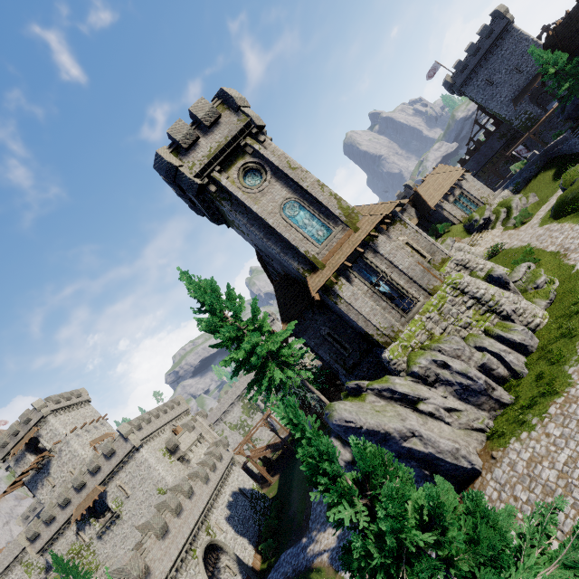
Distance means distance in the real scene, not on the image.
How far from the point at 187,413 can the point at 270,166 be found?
2262 inches

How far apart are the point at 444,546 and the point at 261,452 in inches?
1996

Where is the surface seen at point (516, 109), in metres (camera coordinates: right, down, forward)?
(39.09, -30.98, 49.94)

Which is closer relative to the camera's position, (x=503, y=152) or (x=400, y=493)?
(x=400, y=493)

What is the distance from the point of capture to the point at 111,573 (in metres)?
20.1

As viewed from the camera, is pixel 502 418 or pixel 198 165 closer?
pixel 502 418

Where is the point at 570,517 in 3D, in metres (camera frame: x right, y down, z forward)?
(9.19, 7.44, 9.47)

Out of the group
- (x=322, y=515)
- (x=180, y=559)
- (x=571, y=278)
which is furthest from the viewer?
(x=322, y=515)

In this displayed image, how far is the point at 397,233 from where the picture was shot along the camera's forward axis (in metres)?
22.1

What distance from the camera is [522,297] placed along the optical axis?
17250mm

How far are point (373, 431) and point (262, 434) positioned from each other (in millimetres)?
69521

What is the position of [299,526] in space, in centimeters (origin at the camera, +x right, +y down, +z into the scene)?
(106, 2404, 2942)

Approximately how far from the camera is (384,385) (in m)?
16.0

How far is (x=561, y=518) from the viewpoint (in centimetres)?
965

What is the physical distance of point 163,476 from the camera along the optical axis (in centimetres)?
4244

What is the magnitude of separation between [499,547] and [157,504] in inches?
1205

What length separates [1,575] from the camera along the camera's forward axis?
52.9 metres

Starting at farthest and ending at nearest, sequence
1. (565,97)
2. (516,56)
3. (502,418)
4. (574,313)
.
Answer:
(516,56)
(565,97)
(574,313)
(502,418)

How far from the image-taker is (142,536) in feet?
76.1

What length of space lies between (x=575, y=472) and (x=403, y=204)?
17409 millimetres

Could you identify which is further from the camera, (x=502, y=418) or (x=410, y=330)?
(x=410, y=330)

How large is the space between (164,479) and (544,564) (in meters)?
47.8

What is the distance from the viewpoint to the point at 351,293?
18.3m
